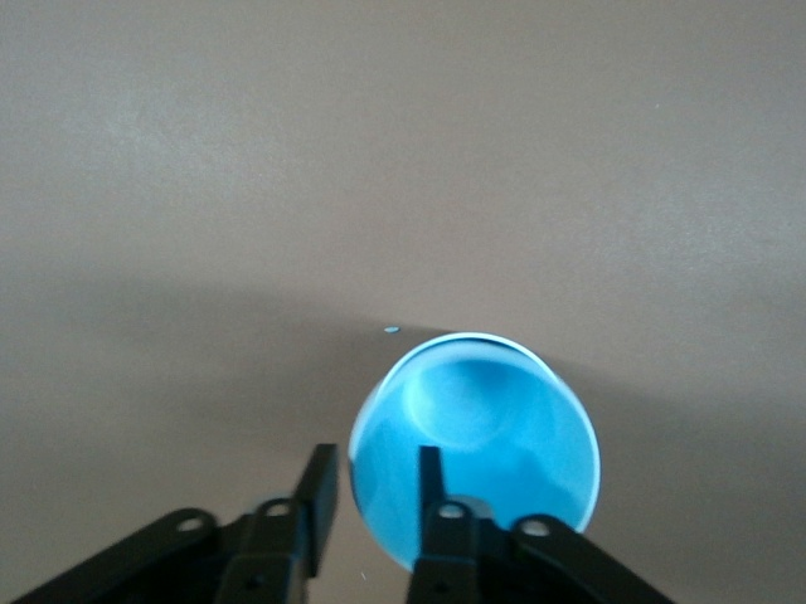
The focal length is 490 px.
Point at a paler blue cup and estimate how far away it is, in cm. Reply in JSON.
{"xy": [474, 395], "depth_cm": 25.2}
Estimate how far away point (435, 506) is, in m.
0.121
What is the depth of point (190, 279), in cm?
27.1
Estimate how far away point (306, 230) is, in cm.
26.3
